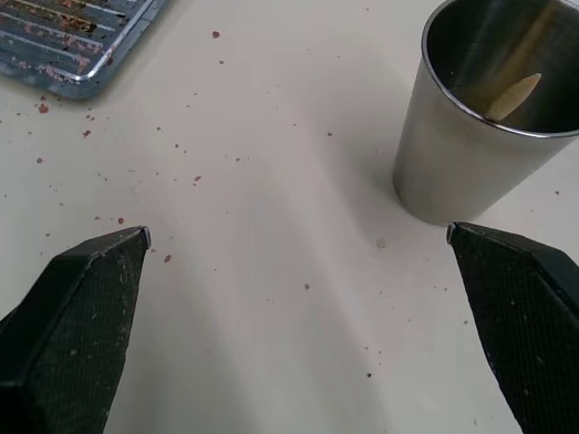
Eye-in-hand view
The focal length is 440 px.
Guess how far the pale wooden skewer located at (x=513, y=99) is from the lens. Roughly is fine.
180 mm

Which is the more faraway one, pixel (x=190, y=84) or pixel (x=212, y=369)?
pixel (x=190, y=84)

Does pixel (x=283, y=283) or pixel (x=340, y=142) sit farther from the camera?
pixel (x=340, y=142)

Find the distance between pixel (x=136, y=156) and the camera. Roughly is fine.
230 mm

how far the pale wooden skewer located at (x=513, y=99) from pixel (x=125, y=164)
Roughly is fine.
187 mm

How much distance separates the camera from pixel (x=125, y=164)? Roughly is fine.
229 mm

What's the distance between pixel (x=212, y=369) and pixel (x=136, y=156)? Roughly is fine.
117 mm

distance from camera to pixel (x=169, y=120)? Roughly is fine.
240 mm

